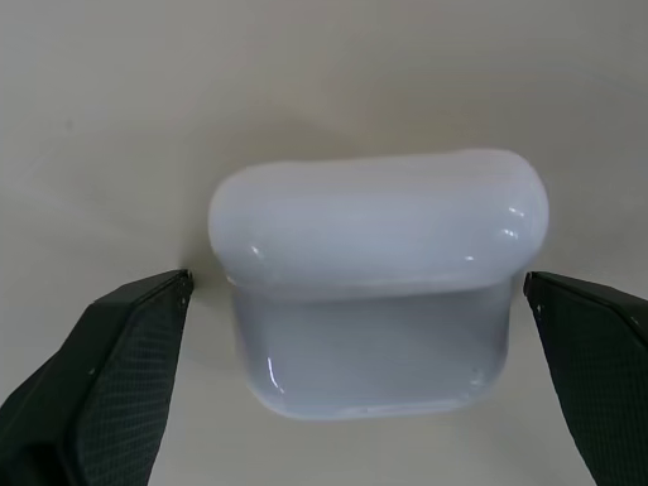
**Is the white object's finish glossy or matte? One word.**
Glossy

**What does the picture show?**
A shiny white case with a rounded lid sits on a pale surface between two black gripper fingers.

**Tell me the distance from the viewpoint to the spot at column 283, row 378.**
Roughly 9.8cm

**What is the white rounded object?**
It looks like an earbud case.

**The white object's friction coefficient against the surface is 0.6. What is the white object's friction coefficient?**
0.6

